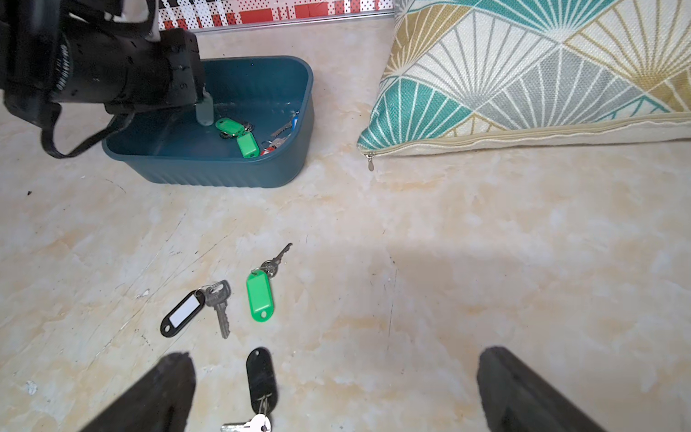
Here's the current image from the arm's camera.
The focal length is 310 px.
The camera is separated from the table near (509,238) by 30.9 cm.
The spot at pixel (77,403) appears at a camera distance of 27.6 cm.
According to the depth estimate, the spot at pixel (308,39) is 51.5 cm from the camera.
